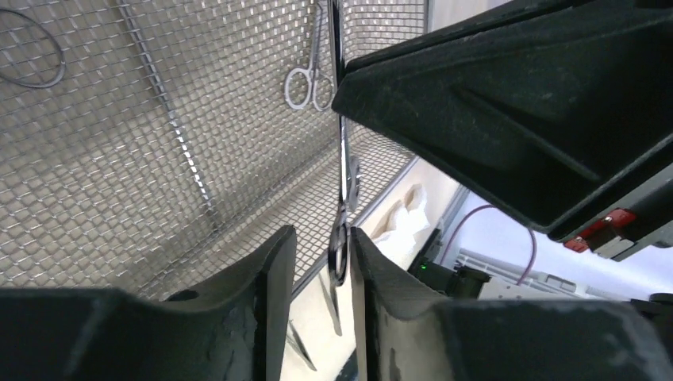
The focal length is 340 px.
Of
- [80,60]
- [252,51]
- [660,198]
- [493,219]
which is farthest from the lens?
[493,219]

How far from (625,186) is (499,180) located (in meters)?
0.032

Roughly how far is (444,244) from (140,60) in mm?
708

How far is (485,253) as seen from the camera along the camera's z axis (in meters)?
0.921

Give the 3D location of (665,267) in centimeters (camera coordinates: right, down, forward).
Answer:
(65.5, 14.9, 67.3)

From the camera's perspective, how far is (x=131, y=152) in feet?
0.547

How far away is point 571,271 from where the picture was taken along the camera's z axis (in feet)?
2.613

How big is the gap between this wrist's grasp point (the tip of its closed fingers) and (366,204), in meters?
0.104

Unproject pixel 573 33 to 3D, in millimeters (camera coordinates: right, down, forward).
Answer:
(58, -39, 83)

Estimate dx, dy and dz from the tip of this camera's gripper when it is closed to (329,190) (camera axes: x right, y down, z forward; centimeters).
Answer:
(0.2, -1.9, 11.7)

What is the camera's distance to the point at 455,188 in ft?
2.327

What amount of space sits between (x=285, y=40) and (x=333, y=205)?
11.7 centimetres

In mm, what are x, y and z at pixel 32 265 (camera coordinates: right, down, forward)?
(-131, 32, 147)

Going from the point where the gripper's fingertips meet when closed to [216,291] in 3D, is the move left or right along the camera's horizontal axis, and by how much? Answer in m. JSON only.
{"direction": "left", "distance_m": 0.021}

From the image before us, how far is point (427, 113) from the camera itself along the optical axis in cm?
10.4

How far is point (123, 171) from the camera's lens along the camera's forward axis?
16.6 centimetres

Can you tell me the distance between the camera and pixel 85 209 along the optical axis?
0.157m

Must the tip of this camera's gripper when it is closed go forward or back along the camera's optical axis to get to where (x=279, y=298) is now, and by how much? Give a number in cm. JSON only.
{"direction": "back", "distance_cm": 4.7}

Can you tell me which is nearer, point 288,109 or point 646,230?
point 646,230

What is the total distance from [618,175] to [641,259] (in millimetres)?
823

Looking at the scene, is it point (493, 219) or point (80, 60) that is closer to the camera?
point (80, 60)

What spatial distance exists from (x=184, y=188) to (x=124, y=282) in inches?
2.32

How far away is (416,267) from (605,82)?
1.829 feet

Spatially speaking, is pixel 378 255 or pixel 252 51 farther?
pixel 252 51

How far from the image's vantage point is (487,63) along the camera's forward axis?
9.3 centimetres

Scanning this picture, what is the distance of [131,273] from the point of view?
0.605 ft

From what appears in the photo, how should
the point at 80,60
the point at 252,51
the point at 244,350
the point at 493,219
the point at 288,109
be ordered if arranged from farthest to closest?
the point at 493,219 → the point at 288,109 → the point at 252,51 → the point at 80,60 → the point at 244,350
